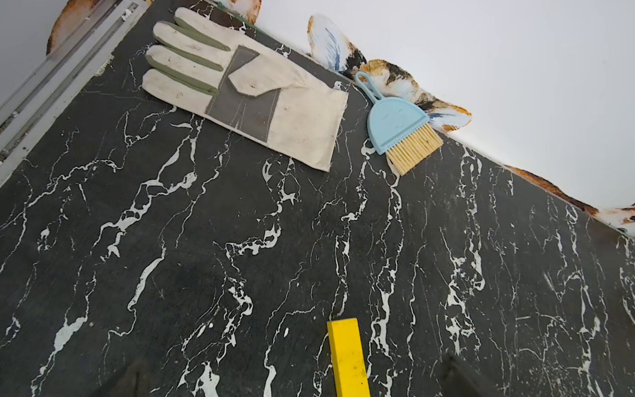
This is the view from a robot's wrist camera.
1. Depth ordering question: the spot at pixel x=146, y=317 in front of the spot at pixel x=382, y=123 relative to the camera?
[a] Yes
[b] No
[a] Yes
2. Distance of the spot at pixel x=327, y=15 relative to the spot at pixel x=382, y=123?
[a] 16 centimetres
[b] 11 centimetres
[a] 16 centimetres
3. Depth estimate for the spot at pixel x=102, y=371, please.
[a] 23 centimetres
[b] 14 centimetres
[a] 23 centimetres
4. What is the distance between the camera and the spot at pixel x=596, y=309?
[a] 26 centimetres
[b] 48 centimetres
[b] 48 centimetres
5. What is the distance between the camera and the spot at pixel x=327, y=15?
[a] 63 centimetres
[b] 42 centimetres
[b] 42 centimetres
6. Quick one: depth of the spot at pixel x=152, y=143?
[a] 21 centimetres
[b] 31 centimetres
[b] 31 centimetres
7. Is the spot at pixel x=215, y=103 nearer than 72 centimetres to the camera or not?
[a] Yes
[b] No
[a] Yes
